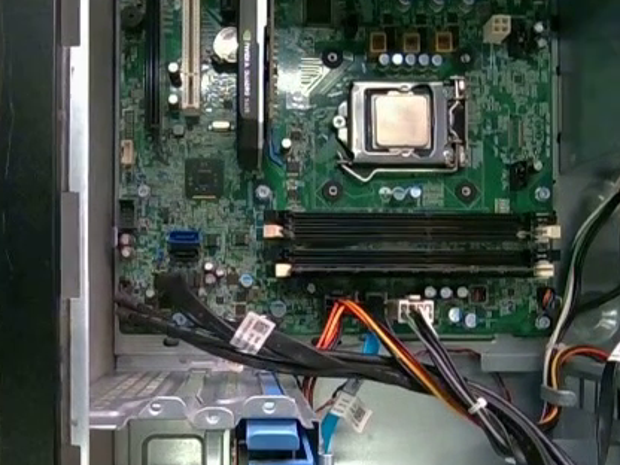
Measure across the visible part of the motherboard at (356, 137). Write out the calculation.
Physical size ≈ 24.5 cm
Edges: (119, 137), (553, 137)
Apparent size = 553 - 119 = 434 px
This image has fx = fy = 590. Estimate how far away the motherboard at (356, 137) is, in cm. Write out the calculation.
Distance from the camera = focal length × physical size / apparent size = 590 × 24.5 / 434 = 33.3 cm
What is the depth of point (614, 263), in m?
0.338
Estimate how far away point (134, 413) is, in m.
0.190
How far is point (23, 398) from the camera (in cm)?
17.1
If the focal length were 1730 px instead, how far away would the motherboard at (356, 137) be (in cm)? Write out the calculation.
Distance from the camera = focal length × physical size / apparent size = 1730 × 24.5 / 434 = 97.7 cm
